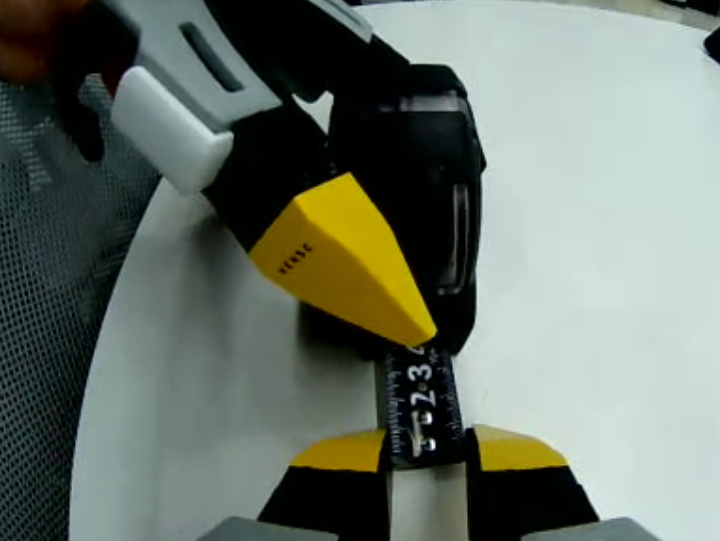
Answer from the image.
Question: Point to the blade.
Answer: (419, 398)

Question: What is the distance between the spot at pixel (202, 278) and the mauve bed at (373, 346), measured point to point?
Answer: No mauve bed in view.

